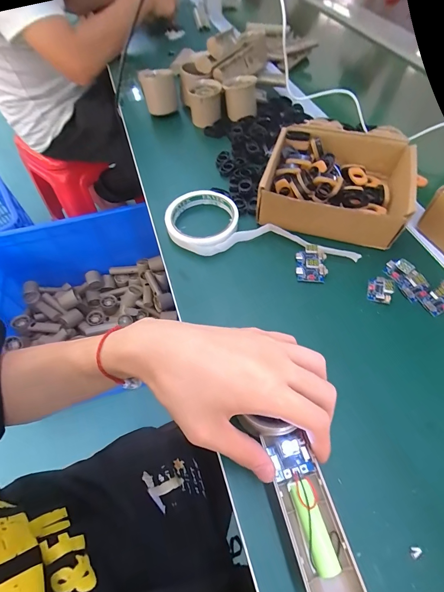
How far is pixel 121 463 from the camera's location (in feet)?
1.248

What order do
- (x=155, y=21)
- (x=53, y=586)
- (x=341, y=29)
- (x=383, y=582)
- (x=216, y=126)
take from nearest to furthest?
(x=383, y=582), (x=53, y=586), (x=216, y=126), (x=155, y=21), (x=341, y=29)

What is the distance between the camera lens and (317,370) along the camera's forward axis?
0.213 metres

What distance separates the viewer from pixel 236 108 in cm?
49.8

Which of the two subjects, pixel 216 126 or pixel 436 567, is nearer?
pixel 436 567

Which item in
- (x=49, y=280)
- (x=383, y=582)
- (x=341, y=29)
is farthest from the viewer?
(x=341, y=29)

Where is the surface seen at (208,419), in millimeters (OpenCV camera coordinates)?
(-9, 80, 191)

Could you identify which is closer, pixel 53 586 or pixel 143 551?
pixel 53 586

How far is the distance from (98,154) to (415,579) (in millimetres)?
998

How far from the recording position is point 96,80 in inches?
27.70

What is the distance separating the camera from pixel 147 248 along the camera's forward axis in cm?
102.9

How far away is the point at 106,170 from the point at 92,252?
0.865ft

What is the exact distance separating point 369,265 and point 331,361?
0.424ft

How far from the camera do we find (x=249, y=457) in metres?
0.199

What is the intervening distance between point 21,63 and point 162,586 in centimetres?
91.5

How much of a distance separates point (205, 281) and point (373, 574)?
0.289 m

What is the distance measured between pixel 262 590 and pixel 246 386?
152mm

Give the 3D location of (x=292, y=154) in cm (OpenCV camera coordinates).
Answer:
(9.4, -18.7, 39.3)

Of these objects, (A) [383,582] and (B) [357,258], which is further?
(B) [357,258]

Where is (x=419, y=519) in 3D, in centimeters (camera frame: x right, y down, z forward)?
(14.4, 16.3, 21.6)

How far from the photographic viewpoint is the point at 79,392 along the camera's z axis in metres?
0.251

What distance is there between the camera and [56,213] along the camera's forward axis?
48.06 inches

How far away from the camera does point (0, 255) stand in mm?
932
